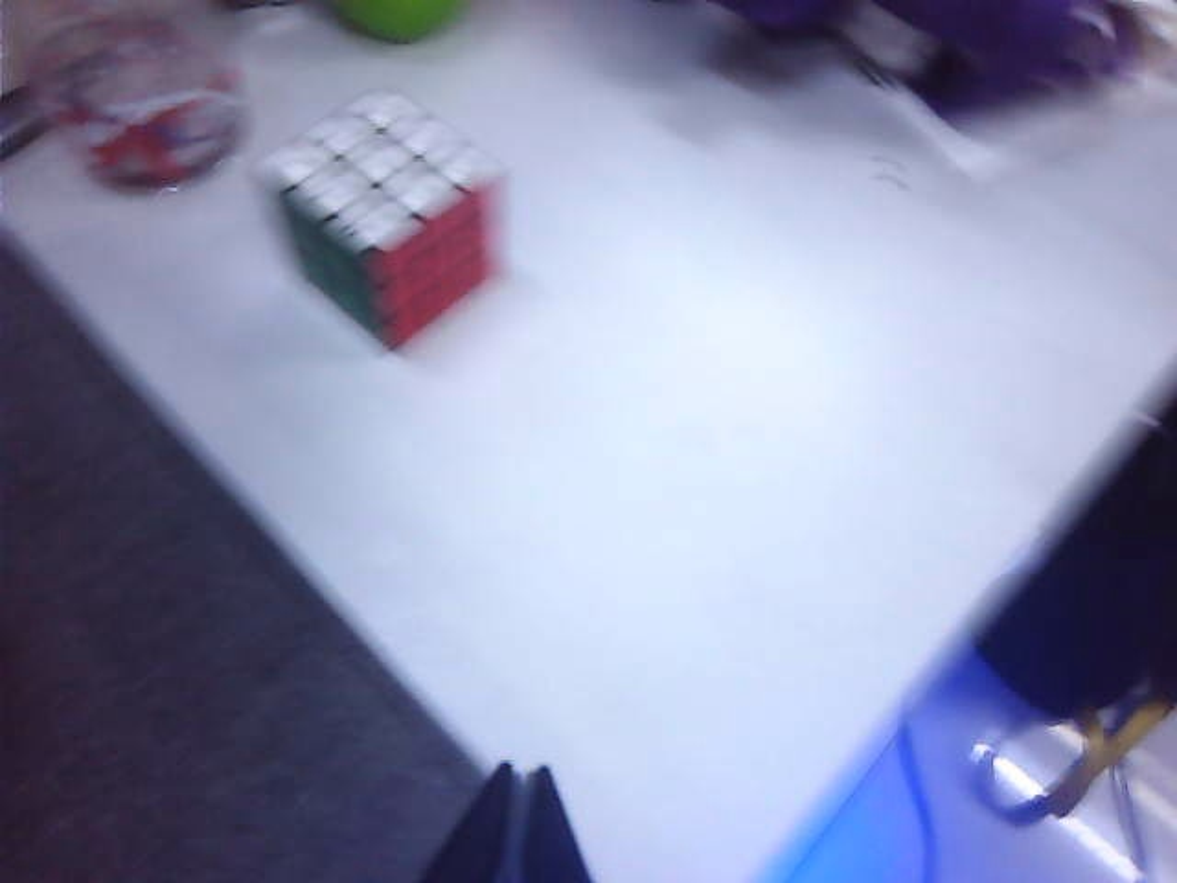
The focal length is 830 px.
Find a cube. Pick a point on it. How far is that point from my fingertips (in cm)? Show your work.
Where the fingertips would meet: pixel (522, 778), depth: about 9.5 cm
Cube: pixel (387, 194), depth: about 27.2 cm
Forward = object depth - fingertip depth = 27.2 - 9.5 = 17.7 cm
Right of the fingertips: about -6.1 cm
Down from the fingertips: about -11.9 cm
Straight-line distance = sqrt(forward^2 + right^2 + down^2) = sqrt(17.7^2 + (-6.1)^2 + (-11.9)^2) = 22.2 cm
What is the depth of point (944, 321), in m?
0.339
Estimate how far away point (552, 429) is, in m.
0.299
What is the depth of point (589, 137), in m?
0.373
